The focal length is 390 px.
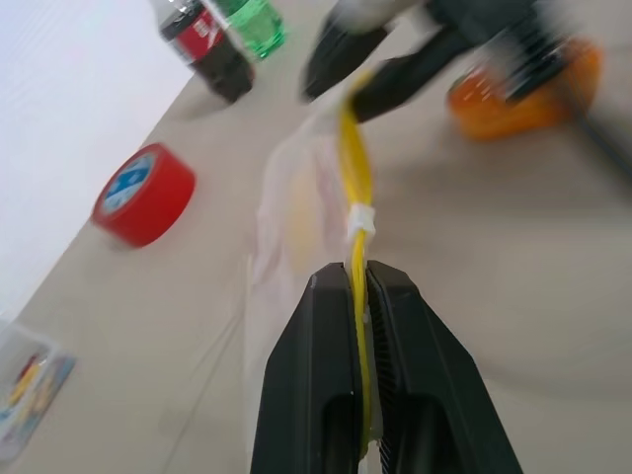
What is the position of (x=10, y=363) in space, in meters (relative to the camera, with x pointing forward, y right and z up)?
(0.389, -0.311, -0.127)

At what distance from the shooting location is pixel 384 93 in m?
0.183

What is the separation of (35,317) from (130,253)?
0.544 ft

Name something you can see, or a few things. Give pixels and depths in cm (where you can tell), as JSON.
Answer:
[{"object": "orange snack", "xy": [510, 116], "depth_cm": 20.5}, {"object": "clear plastic bag", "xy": [295, 212]}]

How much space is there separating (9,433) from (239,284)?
25.4 centimetres

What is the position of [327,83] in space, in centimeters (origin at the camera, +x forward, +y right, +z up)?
(19.4, 0.5, 7.8)

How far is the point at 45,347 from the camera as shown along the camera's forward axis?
0.343 metres

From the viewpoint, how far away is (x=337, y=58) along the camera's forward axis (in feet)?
0.601

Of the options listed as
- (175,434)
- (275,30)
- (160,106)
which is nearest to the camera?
(175,434)

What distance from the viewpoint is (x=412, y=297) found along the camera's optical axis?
0.243 ft

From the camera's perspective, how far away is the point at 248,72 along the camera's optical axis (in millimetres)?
476

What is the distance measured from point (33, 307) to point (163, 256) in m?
0.248

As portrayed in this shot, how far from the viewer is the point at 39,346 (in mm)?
351

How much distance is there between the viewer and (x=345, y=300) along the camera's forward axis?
7.4cm

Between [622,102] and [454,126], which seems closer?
[622,102]

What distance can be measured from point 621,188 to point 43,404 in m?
0.452

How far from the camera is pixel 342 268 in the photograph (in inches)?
3.39

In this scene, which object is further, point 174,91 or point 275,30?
point 174,91
